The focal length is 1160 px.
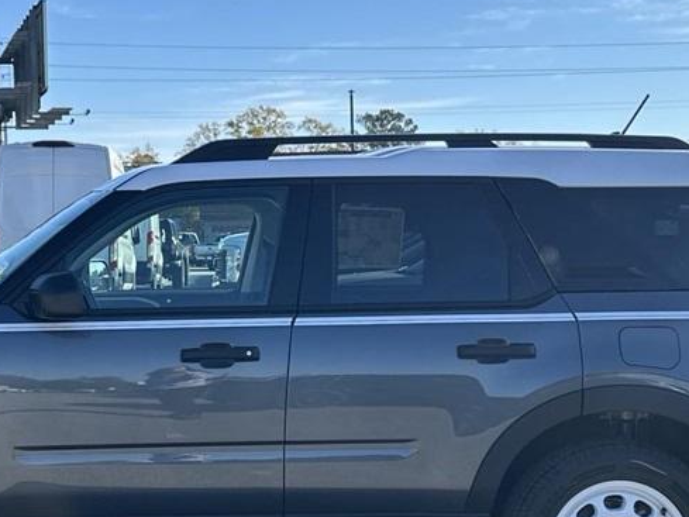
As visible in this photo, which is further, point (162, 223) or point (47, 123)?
point (47, 123)

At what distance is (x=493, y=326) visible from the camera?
4409 mm

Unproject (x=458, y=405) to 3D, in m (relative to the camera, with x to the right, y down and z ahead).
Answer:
(0.42, 0.54, 4.35)

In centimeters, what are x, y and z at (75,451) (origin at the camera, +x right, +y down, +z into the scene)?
(-98, 70, 414)

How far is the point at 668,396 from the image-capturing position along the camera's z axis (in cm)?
448

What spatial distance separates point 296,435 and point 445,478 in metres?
0.59

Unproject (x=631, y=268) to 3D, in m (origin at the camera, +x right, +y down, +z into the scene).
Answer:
(1.08, 0.04, 4.60)

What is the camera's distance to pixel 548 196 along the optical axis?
4627mm

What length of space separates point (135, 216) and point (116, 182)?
6.5 inches

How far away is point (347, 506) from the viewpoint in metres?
4.32

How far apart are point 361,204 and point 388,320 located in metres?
0.47

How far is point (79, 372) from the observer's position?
4131 millimetres

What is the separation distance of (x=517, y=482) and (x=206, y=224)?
1.55 meters

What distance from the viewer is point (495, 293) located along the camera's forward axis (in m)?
4.49

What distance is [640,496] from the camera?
4.50 meters

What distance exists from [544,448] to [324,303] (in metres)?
1.02

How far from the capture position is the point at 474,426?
4.36 metres

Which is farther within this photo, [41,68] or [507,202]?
[41,68]

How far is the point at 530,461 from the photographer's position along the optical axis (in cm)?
453

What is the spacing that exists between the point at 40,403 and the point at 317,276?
114 centimetres

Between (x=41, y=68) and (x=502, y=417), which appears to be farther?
(x=41, y=68)
